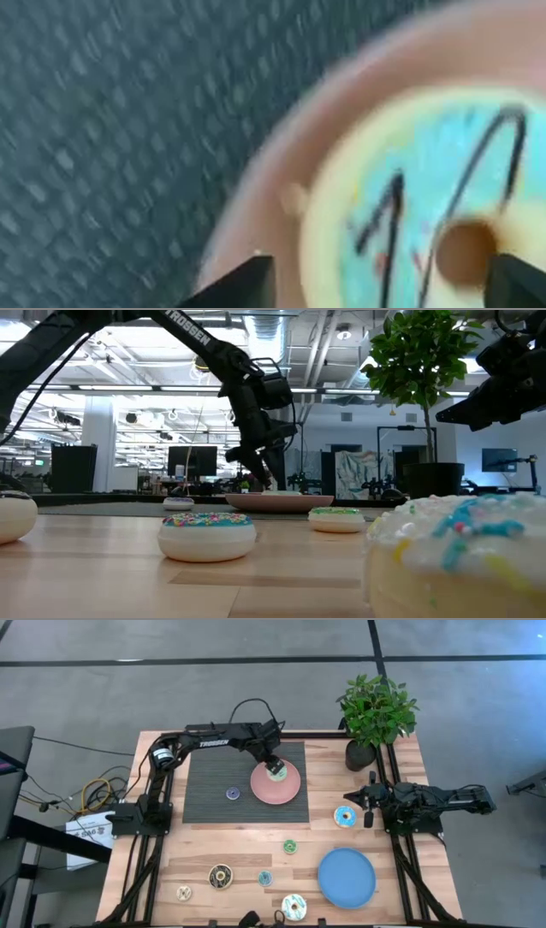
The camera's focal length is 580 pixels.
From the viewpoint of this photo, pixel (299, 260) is 13.2 centimeters away.
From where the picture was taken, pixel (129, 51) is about 15.5 centimeters away.
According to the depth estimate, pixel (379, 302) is 12.2 centimeters from the camera.
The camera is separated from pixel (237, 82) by 15.6 centimeters.
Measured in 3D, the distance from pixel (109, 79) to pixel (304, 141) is 5.8 centimeters.
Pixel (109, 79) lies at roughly 15.5 centimeters from the camera.
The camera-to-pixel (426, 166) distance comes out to 12.3 centimeters.
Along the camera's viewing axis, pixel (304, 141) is 12.9 centimeters out.
